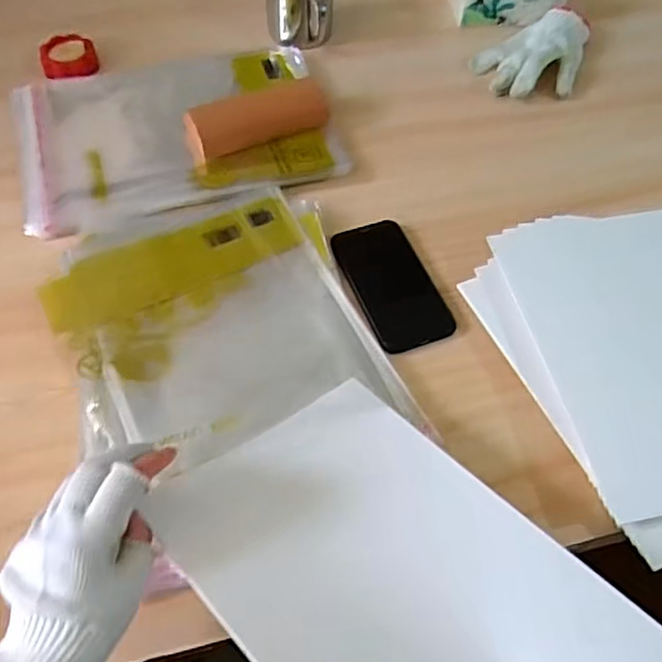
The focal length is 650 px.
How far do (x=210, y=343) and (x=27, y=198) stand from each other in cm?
26.7

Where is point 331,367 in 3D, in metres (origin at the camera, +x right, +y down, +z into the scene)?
(0.000, 0.032, 0.574)

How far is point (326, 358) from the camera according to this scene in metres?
0.580

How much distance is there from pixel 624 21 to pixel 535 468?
629 millimetres

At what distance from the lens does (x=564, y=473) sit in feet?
1.768

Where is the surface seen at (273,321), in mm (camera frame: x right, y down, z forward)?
(-54, -9, 607)

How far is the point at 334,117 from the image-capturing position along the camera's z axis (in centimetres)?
74.7

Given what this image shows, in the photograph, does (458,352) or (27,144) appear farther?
(27,144)

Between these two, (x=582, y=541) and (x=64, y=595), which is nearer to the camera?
(x=64, y=595)

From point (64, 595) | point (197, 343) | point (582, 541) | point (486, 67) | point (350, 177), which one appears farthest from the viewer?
point (486, 67)

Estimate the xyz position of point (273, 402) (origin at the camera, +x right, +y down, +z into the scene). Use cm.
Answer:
(-4.9, 6.0, 55.4)

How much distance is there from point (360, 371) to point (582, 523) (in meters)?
0.219

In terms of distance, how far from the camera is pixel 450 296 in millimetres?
635

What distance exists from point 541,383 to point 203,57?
570mm

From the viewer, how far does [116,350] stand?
0.577 m

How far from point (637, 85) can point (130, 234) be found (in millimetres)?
615

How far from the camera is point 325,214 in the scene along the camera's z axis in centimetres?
67.3

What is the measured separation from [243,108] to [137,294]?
24.5 cm

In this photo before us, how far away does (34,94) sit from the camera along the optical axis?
0.746 metres

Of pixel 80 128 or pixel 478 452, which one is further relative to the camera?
pixel 80 128

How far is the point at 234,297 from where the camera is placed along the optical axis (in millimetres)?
624

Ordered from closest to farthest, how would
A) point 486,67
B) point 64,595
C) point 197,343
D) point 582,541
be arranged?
point 64,595 → point 582,541 → point 197,343 → point 486,67

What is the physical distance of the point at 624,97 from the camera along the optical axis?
776mm
